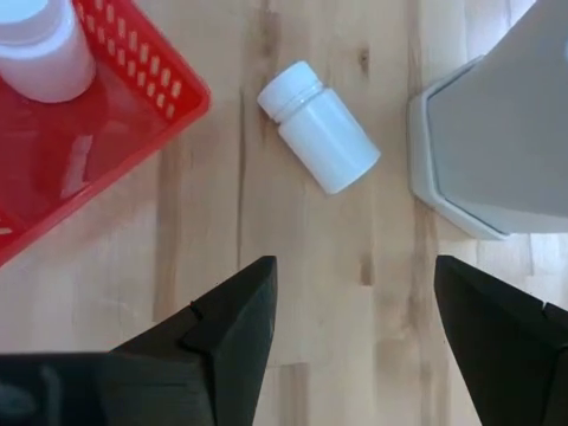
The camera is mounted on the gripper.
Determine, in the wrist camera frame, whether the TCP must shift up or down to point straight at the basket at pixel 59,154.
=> up
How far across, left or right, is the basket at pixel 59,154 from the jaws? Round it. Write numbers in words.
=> left fifteen centimetres
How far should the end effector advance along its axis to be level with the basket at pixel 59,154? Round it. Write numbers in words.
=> nine centimetres
